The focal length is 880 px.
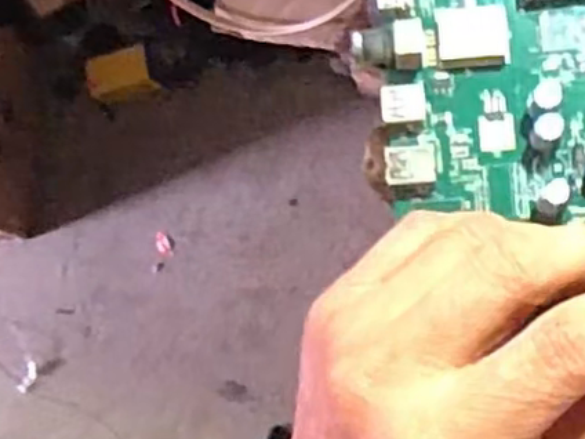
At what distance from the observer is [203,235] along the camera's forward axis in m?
1.096

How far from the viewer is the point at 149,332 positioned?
107.8 cm

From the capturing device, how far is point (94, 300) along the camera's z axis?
1.091 m

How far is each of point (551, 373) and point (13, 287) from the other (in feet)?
3.247

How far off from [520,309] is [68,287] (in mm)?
942

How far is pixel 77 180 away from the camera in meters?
1.127

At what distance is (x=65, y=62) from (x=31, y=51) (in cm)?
4.2

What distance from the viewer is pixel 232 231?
1.089 meters

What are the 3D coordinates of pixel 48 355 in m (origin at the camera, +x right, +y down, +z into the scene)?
(-0.287, 0.163, 1.080)

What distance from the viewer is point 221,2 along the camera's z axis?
3.040ft

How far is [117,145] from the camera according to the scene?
113.1cm

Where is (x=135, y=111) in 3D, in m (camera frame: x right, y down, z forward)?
(-0.193, -0.136, 1.129)

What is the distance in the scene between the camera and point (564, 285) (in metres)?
0.216

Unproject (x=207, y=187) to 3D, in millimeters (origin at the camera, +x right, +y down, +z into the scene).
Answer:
(-103, -40, 1118)

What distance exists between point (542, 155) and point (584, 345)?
0.112 meters

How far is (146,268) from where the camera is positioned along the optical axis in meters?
1.089
